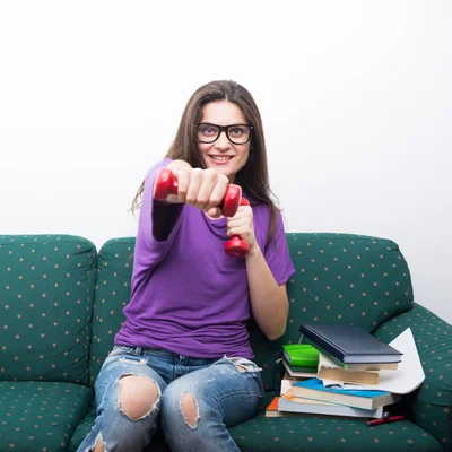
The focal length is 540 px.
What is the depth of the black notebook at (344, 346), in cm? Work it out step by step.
Endpoints: (310, 343), (400, 351)
Real span ≈ 23.8 cm
Apparent span = √((400 - 310)² + (351 - 343)²) = 90 px
Depth = focal length × real span / apparent span = 540 × 23.8 / 90 = 142.8 cm
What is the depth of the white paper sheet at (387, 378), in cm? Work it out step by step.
Endpoints: (323, 384), (419, 355)
Real span ≈ 26.6 cm
Apparent span = √((419 - 323)² + (384 - 355)²) = 100 px
Depth = focal length × real span / apparent span = 540 × 26.6 / 100 = 143.6 cm
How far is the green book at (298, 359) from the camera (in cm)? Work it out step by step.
Endpoints: (283, 357), (318, 357)
Real span ≈ 9.7 cm
Apparent span = 318 - 283 = 35 px
Depth = focal length × real span / apparent span = 540 × 9.7 / 35 = 149.7 cm
